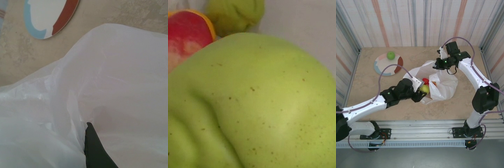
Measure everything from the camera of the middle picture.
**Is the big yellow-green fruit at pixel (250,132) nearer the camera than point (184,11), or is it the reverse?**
The big yellow-green fruit at pixel (250,132)

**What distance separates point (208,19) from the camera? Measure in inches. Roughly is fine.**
11in

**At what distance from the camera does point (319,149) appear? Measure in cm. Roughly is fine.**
8cm

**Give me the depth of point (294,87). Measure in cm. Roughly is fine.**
8cm

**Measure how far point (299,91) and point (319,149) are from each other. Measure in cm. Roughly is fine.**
2cm

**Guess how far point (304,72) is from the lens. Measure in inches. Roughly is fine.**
3in

